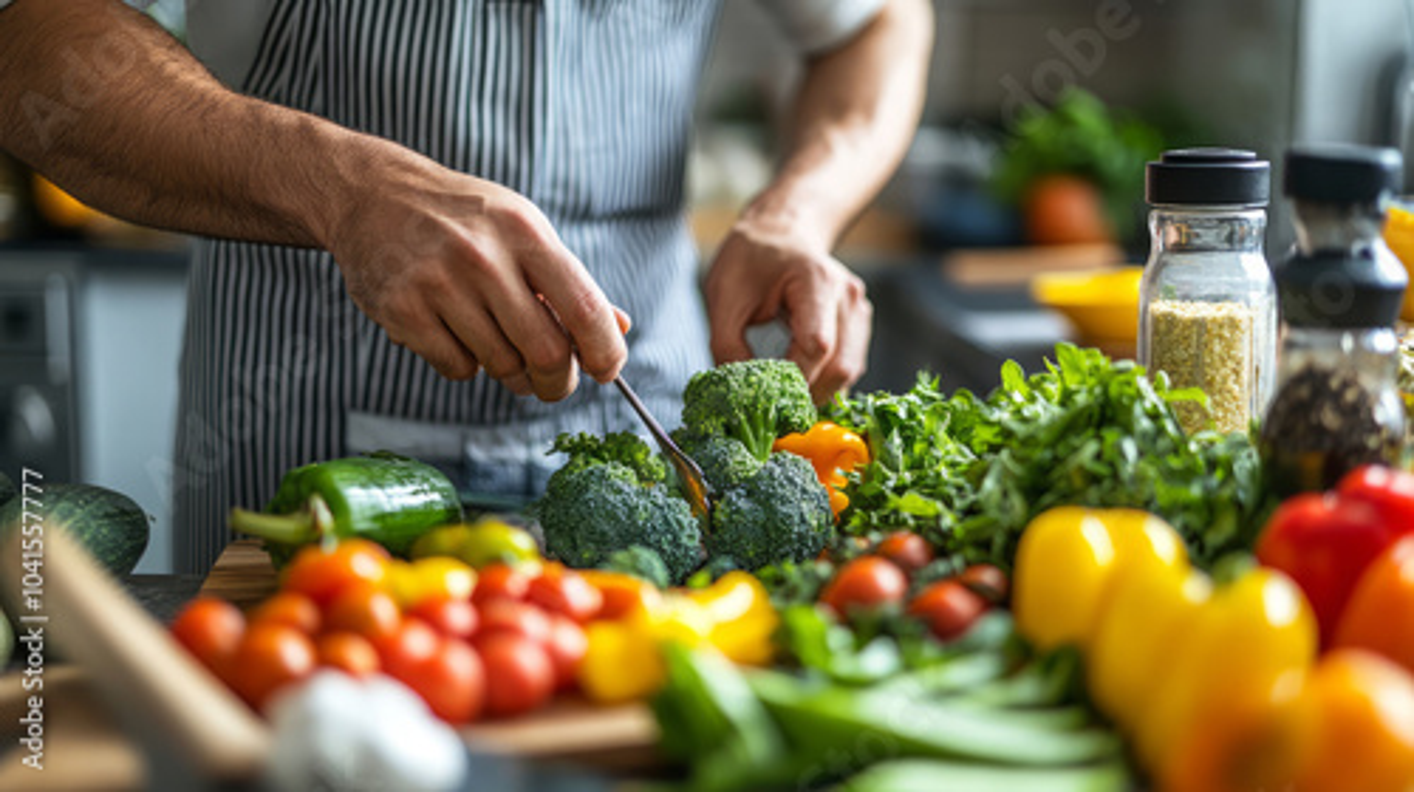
Looking at this picture, how long is the green bell pepper @ (x=354, y=504), in m?
About 0.13 metres
length the yellow bell pepper @ (x=1228, y=666) please
In m, please.
About 0.10 metres
Let me know whether the glass spice jar @ (x=1208, y=284) exceeds 0.04 metres in width. (Y/N)
Y
Length of the straight line joining the green bell pepper @ (x=354, y=504) and the yellow bell pepper @ (x=1228, y=666), in m?
About 0.55 metres
In terms of depth, which comes first from the camera: the broccoli floret @ (x=615, y=519) or the yellow bell pepper @ (x=1228, y=666)?
The yellow bell pepper
How much length does the glass spice jar @ (x=1208, y=284) have, in m?
About 0.17 metres
